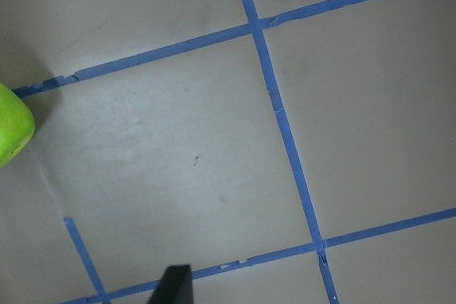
Right now, the apple is 35.0 cm from the gripper tips.
